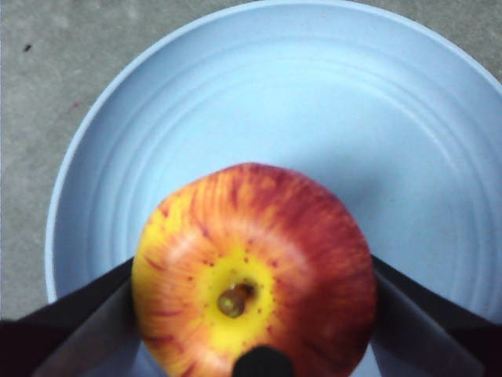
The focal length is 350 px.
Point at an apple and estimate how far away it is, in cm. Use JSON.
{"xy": [253, 258], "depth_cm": 8.4}
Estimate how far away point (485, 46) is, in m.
0.173
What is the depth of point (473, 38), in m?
0.174
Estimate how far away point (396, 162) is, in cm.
15.9
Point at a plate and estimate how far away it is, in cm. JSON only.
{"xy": [343, 93], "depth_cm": 16.5}
